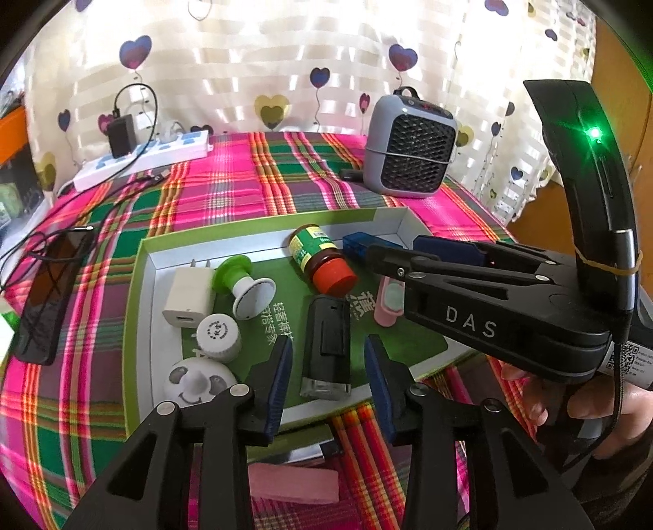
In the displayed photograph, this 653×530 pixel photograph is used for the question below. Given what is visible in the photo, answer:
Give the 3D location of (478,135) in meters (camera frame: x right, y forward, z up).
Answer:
(0.415, 0.512, 0.386)

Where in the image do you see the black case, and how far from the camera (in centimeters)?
(329, 338), 14.3 centimeters

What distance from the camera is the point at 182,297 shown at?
0.144 meters

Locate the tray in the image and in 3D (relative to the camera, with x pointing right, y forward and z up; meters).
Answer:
[140, 281], at (-0.131, 0.142, -0.003)

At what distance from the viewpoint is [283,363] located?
0.321ft

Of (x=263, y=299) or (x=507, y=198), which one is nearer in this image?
(x=263, y=299)

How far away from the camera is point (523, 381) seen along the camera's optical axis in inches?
6.23

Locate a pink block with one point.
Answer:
(294,483)

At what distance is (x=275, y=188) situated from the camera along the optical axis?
27.7 cm

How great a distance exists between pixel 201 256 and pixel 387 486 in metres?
0.212

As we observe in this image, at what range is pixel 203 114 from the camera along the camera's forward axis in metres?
0.349

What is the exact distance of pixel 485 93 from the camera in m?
0.407

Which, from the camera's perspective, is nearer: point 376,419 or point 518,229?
point 376,419

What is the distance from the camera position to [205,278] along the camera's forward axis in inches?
6.20

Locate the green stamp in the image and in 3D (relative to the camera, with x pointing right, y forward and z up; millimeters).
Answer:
(240, 281), at (-54, 152, -3)

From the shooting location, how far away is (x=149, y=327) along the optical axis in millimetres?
143

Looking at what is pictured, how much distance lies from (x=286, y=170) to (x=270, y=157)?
0.164 ft

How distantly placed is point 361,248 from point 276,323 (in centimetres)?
8.9

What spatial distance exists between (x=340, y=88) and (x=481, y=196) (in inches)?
26.53

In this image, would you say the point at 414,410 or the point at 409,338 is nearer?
the point at 414,410

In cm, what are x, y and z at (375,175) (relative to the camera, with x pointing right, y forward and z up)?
(5.9, 27.8, 12.1)
